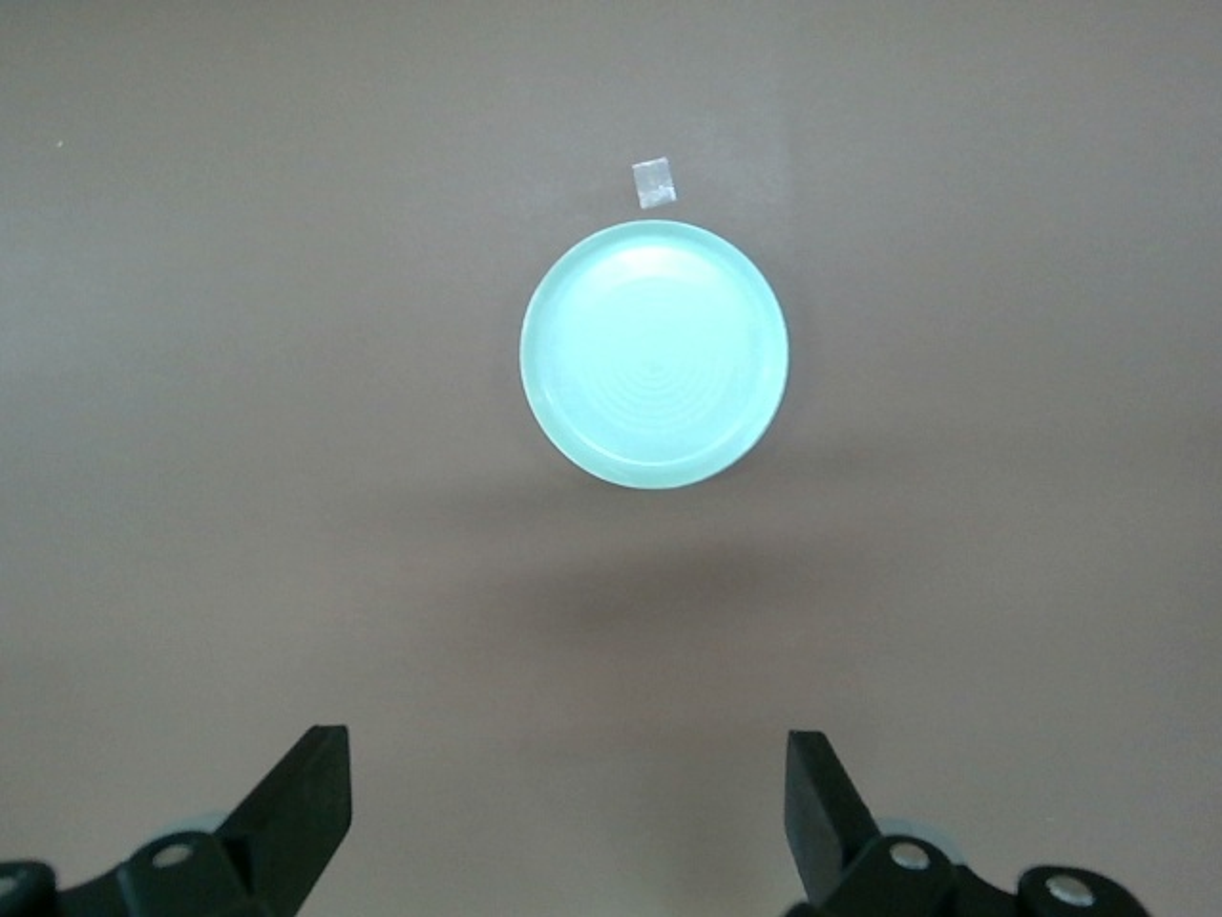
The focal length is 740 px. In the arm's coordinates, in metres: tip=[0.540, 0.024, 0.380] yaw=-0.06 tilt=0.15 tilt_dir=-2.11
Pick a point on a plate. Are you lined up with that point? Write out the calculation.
Plate: at (655, 342)
Going straight down, the gripper lands at: (639, 435)
Gap right in the image: about 0.012 m
Gap up in the image: about 0.066 m
Image right, in the arm's axes = (cos(yaw), sin(yaw)) = (cos(-0.06), sin(-0.06)) = (0.998, -0.060)
Image up, in the arm's axes = (-sin(yaw), cos(yaw)) = (0.060, 0.998)
Move = gap right * image right + gap up * image up = 0.012 * (0.998, -0.060) + 0.066 * (0.060, 0.998) = (0.016, 0.065) m
Target = tip + move = (0.540, 0.024) + (0.016, 0.065) = (0.556, 0.089) m
Length of the move = sqrt(0.016^2 + 0.065^2) = 0.067 m
Lined up (within 0.02 m)? 0.067 >= 0.02, so no
